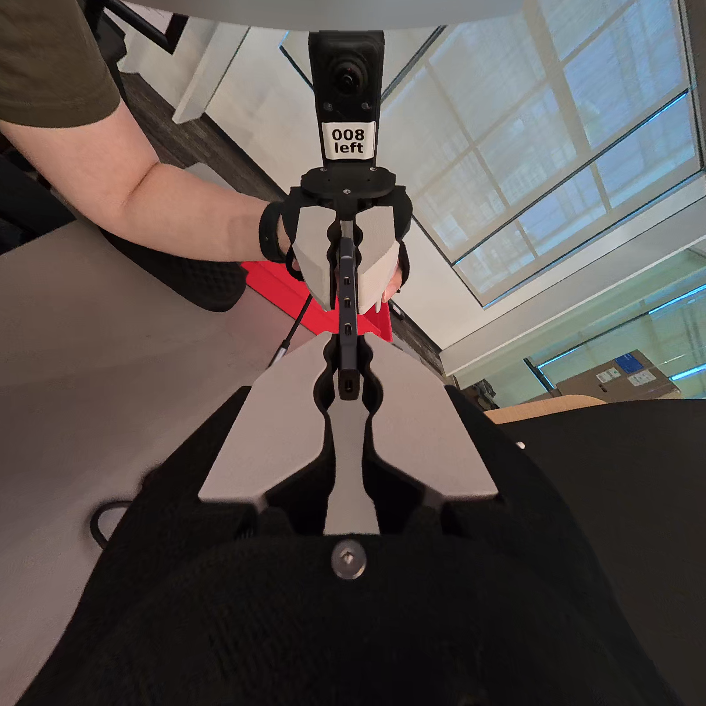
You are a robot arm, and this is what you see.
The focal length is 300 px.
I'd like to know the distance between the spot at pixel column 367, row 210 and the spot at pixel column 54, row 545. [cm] 32.0 centimetres
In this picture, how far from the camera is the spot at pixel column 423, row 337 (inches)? 146.0 inches
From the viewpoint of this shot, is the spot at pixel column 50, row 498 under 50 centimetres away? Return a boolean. true
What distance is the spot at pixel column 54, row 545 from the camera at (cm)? 20.7 centimetres
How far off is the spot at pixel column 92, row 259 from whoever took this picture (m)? 0.332 metres
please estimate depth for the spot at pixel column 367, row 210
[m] 0.208 metres
